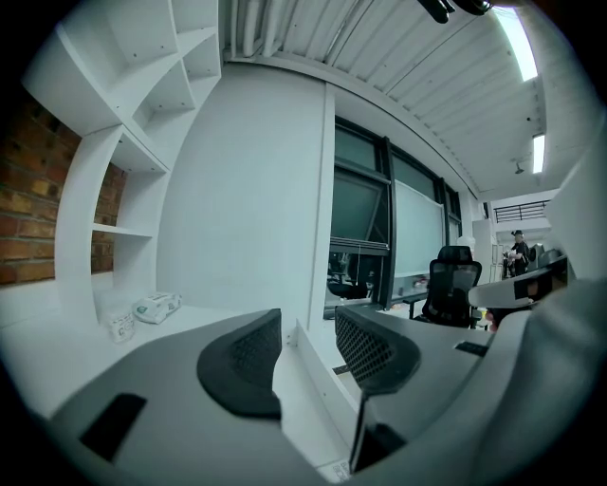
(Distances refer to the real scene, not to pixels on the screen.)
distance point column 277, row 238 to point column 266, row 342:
29.9 in
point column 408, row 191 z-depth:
66.5 in
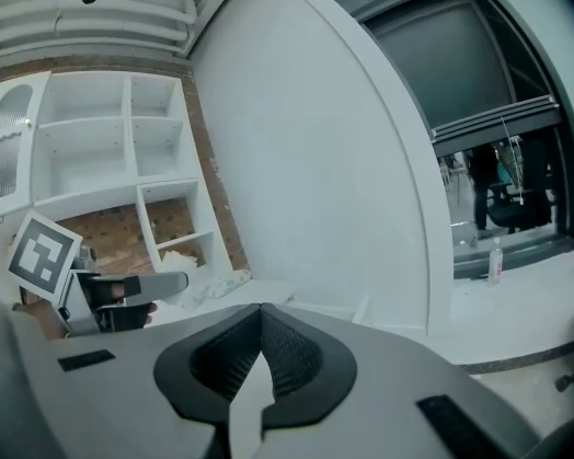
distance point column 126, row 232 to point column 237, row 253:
26.6 in
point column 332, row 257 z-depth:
29.8 in
